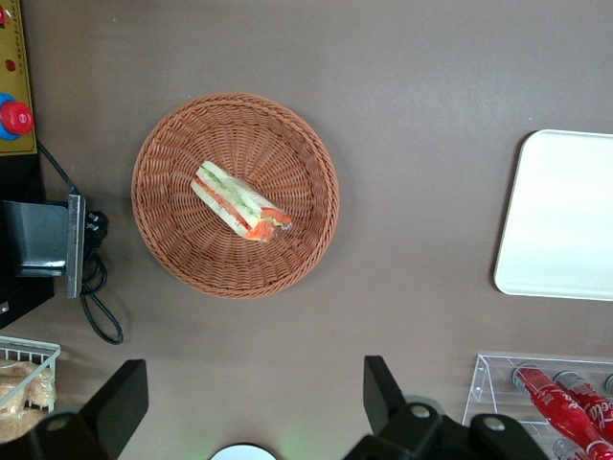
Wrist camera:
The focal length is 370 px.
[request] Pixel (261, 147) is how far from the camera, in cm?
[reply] 54.6
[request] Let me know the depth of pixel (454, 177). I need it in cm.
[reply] 57.0
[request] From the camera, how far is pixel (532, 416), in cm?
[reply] 68.1
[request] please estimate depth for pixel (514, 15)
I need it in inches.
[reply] 20.2
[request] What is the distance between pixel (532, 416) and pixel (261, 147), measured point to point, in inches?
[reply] 26.9
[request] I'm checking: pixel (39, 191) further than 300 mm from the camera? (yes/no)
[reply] yes
